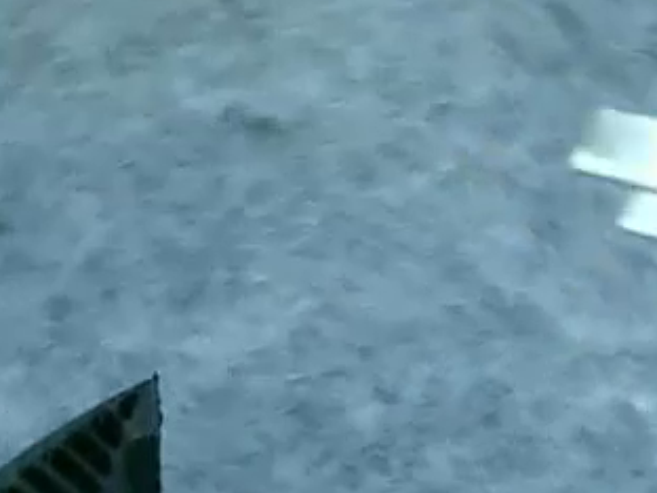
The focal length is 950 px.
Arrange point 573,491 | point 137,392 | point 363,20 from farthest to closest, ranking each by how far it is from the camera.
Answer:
point 363,20 → point 573,491 → point 137,392

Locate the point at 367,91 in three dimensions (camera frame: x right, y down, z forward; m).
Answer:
(0.007, -0.029, 0.181)

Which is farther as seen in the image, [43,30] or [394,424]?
[43,30]

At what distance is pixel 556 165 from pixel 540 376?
0.04m

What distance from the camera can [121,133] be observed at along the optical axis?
0.598ft

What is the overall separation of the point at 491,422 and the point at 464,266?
0.03 meters

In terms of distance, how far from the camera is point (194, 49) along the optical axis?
18.6 cm

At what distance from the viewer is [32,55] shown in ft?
0.62

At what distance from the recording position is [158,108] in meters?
0.18

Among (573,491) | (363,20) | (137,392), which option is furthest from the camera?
(363,20)

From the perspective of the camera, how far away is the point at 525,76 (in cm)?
18.0

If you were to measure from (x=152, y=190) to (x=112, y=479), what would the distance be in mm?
81

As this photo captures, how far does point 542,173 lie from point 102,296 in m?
0.08

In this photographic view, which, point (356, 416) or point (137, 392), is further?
point (356, 416)

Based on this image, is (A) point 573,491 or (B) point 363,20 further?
(B) point 363,20

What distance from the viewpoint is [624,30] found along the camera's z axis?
0.591 feet

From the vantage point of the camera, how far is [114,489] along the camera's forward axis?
109mm

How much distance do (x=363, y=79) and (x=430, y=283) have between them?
41 mm

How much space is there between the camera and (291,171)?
0.18 m

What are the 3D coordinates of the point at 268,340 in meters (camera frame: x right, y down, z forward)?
(-0.011, 0.017, 0.171)

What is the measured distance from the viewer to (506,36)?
18.2cm

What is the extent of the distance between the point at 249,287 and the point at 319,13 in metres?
0.06

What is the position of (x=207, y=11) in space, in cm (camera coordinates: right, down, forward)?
(-2.4, -4.6, 18.7)
